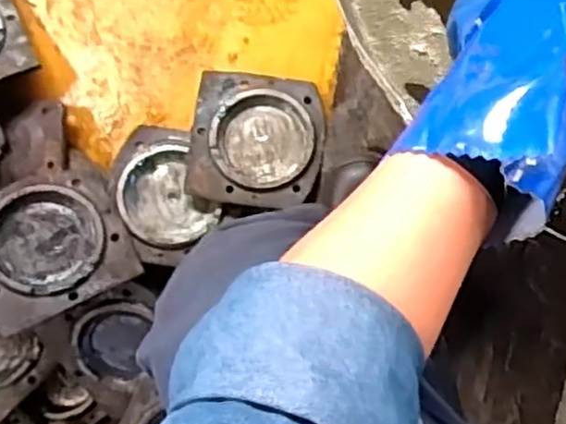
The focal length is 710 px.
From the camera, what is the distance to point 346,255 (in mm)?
305

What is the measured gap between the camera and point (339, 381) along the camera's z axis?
26.6 centimetres

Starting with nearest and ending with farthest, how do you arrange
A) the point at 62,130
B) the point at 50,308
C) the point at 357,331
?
the point at 357,331 → the point at 50,308 → the point at 62,130

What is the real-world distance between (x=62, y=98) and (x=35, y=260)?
23.4 centimetres

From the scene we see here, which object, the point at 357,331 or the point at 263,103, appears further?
the point at 263,103

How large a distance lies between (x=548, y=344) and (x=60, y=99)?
0.672 m

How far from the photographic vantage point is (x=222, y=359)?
0.276 m

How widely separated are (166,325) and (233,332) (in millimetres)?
99

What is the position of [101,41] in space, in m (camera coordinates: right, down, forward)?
(-0.220, -0.214, 0.946)

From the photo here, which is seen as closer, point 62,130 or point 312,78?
point 312,78

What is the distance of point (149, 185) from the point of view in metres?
0.849

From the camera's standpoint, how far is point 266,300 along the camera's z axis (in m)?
0.287

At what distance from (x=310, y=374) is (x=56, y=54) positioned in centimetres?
81.1

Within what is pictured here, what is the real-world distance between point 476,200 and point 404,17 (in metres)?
0.230

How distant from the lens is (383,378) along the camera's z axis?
27.7 centimetres

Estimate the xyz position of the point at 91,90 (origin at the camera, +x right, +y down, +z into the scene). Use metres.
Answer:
(-0.234, -0.153, 0.952)

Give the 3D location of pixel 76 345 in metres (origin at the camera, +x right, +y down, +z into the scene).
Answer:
(-0.233, 0.157, 0.874)

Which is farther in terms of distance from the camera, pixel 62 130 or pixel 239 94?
pixel 62 130

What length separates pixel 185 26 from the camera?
910mm

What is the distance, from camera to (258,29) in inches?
34.40

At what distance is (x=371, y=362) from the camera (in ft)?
0.909

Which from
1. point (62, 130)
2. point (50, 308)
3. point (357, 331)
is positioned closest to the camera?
point (357, 331)

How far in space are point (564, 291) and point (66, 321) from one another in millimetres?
564
